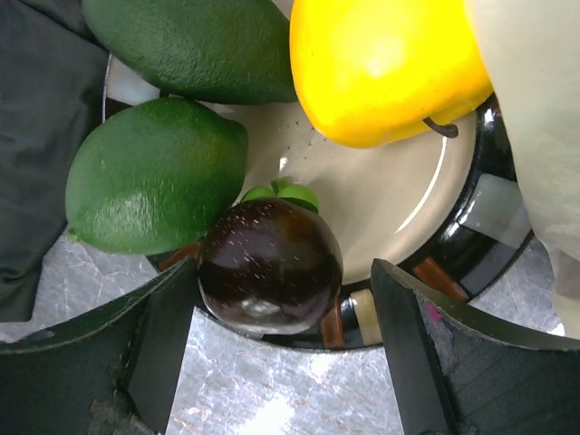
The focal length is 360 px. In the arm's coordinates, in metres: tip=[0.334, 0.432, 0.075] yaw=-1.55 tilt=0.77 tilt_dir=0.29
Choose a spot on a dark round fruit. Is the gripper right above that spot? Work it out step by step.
Dark round fruit: at (270, 265)
Spot straight below the gripper: (283, 267)
Gap right in the picture ~ -0.002 m
Gap up in the picture ~ 0.004 m
Picture right, in the arm's axes = (cos(yaw), sin(yaw)) = (cos(-1.55), sin(-1.55)) = (0.021, -1.000)
Picture up, in the arm's axes = (-sin(yaw), cos(yaw)) = (1.000, 0.021)
Move = gap right * picture right + gap up * picture up = -0.002 * (0.021, -1.000) + 0.004 * (1.000, 0.021) = (0.004, 0.002) m
Target = tip + move = (0.334, 0.432) + (0.004, 0.002) = (0.338, 0.434) m
Length of the move = sqrt(0.004**2 + 0.002**2) = 0.004 m
Lined up (within 0.02 m)? 0.004 < 0.02, so yes
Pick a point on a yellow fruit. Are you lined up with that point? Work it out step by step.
Yellow fruit: at (384, 64)
Spot straight below the gripper: (283, 267)
Gap right in the picture ~ 0.040 m
Gap up in the picture ~ 0.072 m
Picture right, in the arm's axes = (cos(yaw), sin(yaw)) = (cos(-1.55), sin(-1.55)) = (0.021, -1.000)
Picture up, in the arm's axes = (-sin(yaw), cos(yaw)) = (1.000, 0.021)
Move = gap right * picture right + gap up * picture up = 0.040 * (0.021, -1.000) + 0.072 * (1.000, 0.021) = (0.073, -0.038) m
Target = tip + move = (0.334, 0.432) + (0.073, -0.038) = (0.407, 0.394) m
Length of the move = sqrt(0.073**2 + (-0.038)**2) = 0.082 m
Lined up (within 0.02 m)? 0.082 >= 0.02, so no
